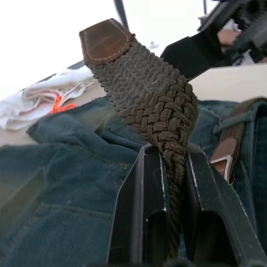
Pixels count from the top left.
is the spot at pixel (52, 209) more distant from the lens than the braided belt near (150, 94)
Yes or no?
Yes
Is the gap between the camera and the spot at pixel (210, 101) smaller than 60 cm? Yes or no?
Yes
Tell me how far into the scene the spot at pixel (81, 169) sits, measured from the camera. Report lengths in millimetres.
310 mm from the camera.
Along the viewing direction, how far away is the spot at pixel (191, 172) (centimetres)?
About 6.5 cm from the camera.
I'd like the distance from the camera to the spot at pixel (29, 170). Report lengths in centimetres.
Approximately 35.8 cm.
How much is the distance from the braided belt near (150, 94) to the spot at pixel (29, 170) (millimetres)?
Somewhere around 329 mm.
